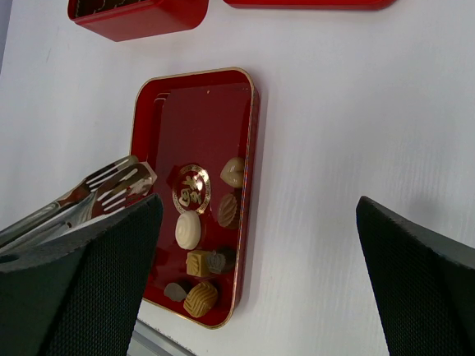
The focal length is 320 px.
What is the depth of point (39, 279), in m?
0.069
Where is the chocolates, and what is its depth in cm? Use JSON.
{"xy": [187, 230], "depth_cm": 31.9}
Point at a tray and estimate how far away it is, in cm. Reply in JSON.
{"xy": [197, 117], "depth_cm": 34.0}
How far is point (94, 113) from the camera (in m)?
0.449
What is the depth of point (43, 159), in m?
0.520
